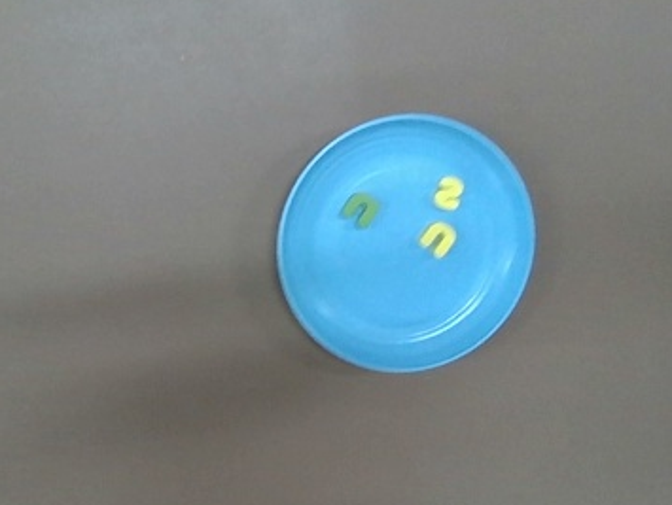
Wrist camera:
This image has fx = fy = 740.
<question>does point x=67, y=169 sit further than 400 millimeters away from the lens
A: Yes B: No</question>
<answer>A</answer>
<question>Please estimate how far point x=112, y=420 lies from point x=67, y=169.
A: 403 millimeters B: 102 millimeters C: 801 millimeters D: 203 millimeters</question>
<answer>D</answer>
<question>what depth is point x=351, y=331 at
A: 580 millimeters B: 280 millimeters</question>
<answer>A</answer>
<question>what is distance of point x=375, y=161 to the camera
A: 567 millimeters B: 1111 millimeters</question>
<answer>A</answer>
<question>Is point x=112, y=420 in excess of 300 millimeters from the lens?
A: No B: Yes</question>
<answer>B</answer>
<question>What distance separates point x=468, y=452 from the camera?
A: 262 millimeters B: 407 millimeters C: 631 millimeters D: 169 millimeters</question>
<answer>C</answer>
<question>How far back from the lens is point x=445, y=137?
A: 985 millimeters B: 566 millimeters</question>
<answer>B</answer>
